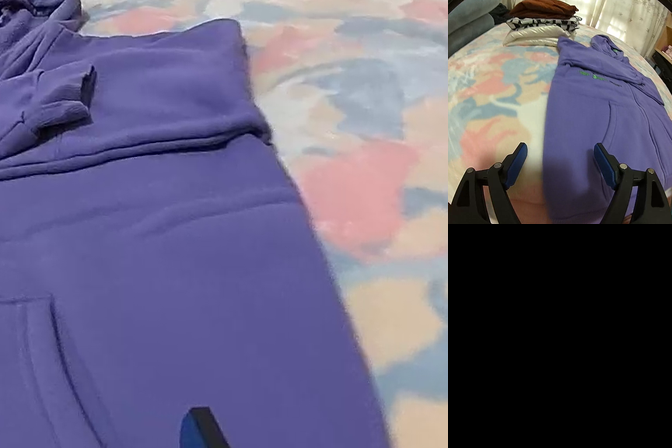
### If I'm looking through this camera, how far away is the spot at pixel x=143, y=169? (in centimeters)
29.9 centimeters.

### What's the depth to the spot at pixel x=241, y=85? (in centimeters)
34.0 centimeters.

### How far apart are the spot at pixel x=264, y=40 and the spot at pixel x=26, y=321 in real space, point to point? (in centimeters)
34.9 centimeters.

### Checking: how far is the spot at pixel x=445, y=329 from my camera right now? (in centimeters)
19.5 centimeters.

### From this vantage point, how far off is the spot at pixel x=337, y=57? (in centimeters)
39.8 centimeters.

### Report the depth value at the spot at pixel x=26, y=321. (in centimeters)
21.2 centimeters.

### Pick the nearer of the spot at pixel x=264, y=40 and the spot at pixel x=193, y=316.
The spot at pixel x=193, y=316.

